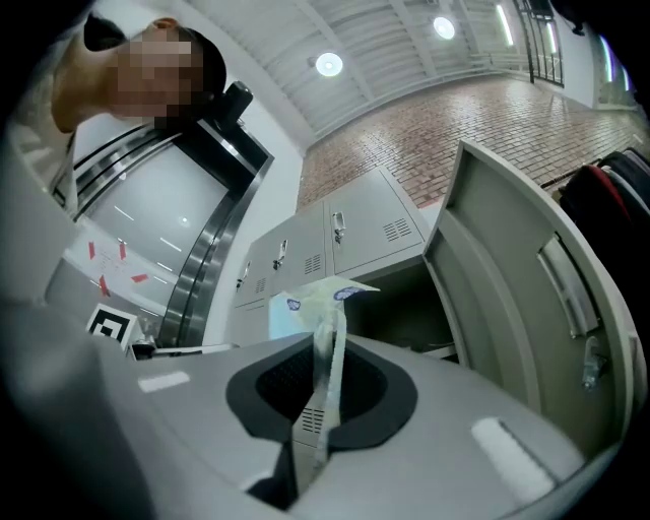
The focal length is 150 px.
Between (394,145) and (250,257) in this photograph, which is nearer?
(250,257)

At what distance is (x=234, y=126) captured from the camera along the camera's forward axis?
4.051 feet

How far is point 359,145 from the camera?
1747 mm

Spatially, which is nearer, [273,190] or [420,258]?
[420,258]

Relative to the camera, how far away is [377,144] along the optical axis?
1504 mm

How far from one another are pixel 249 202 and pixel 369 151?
140.4cm

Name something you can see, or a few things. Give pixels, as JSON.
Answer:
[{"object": "thin film", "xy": [323, 349]}]

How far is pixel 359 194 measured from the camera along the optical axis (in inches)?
22.65

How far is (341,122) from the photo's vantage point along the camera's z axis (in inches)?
110.48

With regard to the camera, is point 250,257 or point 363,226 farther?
point 250,257

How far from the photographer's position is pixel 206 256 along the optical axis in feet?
2.854

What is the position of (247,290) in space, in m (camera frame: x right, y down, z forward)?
(-0.387, 0.165, 0.691)

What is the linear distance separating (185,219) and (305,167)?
7.222 ft

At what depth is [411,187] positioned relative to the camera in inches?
37.21

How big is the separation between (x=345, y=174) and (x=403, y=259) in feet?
4.880

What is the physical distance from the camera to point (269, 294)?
57.6 cm

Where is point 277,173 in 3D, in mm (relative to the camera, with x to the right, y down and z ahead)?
(-617, -1066, 1754)

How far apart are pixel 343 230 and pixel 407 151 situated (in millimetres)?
1284
